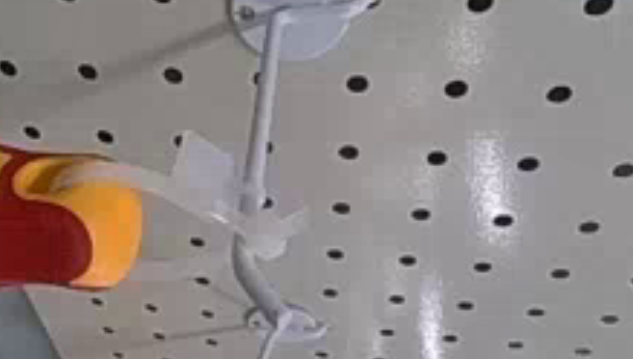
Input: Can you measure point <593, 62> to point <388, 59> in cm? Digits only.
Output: 5.5
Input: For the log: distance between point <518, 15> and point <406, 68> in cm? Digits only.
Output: 3.2
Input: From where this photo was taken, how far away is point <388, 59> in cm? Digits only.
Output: 19.3
